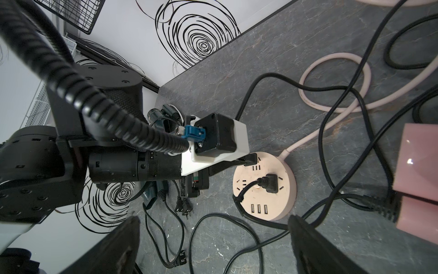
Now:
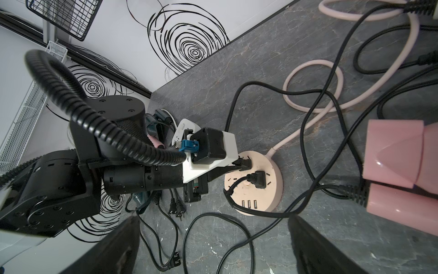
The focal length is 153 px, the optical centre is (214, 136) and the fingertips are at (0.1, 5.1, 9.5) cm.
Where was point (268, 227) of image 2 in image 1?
[280, 235]
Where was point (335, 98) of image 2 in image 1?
[361, 97]
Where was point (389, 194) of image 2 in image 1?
[425, 210]
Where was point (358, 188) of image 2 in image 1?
[385, 200]
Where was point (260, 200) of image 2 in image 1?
[271, 205]
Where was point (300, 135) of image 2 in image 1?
[319, 136]
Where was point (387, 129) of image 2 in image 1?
[426, 134]
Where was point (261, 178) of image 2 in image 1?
[272, 182]
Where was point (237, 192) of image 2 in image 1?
[246, 194]
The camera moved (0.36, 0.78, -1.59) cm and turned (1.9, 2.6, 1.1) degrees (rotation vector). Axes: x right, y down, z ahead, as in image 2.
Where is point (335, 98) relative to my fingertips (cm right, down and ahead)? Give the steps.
In image 1: (361, 97)
Lens distortion: small
Without the rotation = (361, 97) rotated by (-1.9, -2.6, -1.1) degrees = (346, 101)
Parallax in x = 346 - 335 = 11 px
Pixels from centre = 346 - 214 = 132 px
Depth = (focal length * move right - pixels from centre * move ahead) / parallax = (153 * 0.36 - 132 * (-1.59)) / 11 = (55.08 - (-209.88)) / 11 = 264.96 / 11 = 24.1 cm
Right of the camera ~ 19.1 cm
Down from the camera ~ -5.5 cm
From the fingertips = (right, down, depth) - fingertips = (19.1, -5.5, 24.1) - (0.1, 5.1, 9.5) = (19.0, -10.6, 14.6) cm
Between the fingers? no
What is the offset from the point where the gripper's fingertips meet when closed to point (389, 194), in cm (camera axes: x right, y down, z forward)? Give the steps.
In image 1: (425, 210)
Lens distortion: small
Without the rotation = (425, 210) rotated by (-1.9, -2.6, -1.1) degrees = (410, 208)
Parallax in x = 410 - 389 = 21 px
Pixels from centre = 410 - 214 = 196 px
Depth = (focal length * move right - pixels from centre * move ahead) / parallax = (153 * 0.36 - 196 * (-1.59)) / 21 = (55.08 - (-311.64)) / 21 = 366.72 / 21 = 17.5 cm
Right of the camera ~ 20.0 cm
Down from the camera ~ 6.2 cm
From the fingertips = (right, down, depth) - fingertips = (20.0, 6.2, 17.5) - (0.1, 5.1, 9.5) = (19.9, 1.1, 8.0) cm
Between the fingers? no
